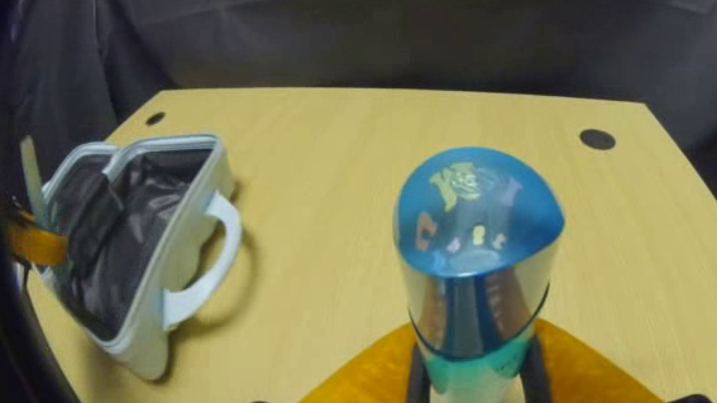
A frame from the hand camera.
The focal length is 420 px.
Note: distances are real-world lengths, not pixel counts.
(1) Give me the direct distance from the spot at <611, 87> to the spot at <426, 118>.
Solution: 0.325 m
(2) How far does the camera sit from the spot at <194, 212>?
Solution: 0.364 m
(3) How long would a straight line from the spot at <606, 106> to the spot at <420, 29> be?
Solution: 0.339 m
